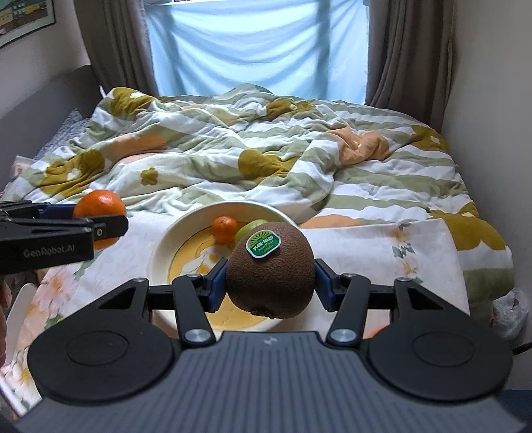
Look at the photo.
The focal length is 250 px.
> What is the distance between the camera and the striped blanket near (331,164)? A rough figure will do.
About 70 centimeters.
> Check whether the kiwi near (272,286) measures more than 6 centimeters from side to side.
No.
> Depth to the kiwi near (272,286), please. A rough figure will do.
About 11 centimeters.
